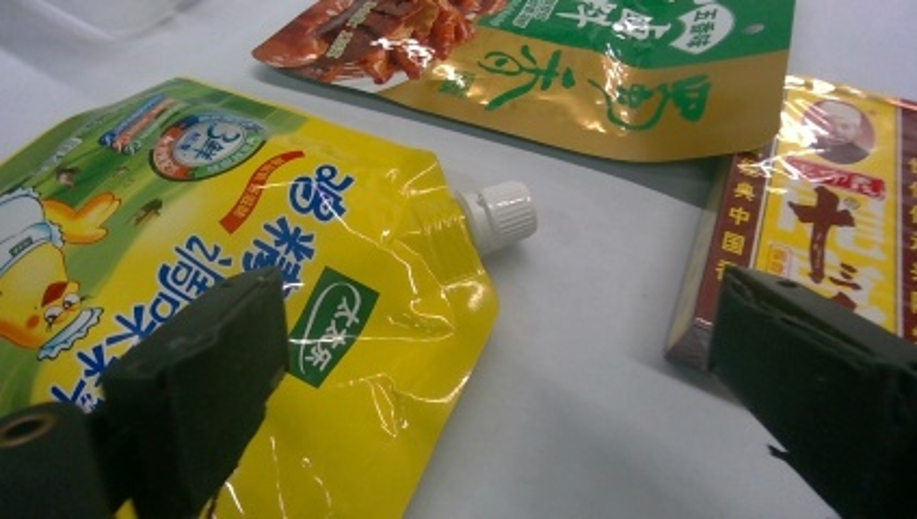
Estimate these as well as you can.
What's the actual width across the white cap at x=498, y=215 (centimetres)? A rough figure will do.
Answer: 2 cm
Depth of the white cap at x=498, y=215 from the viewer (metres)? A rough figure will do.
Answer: 0.15 m
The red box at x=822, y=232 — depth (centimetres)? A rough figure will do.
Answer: 14 cm
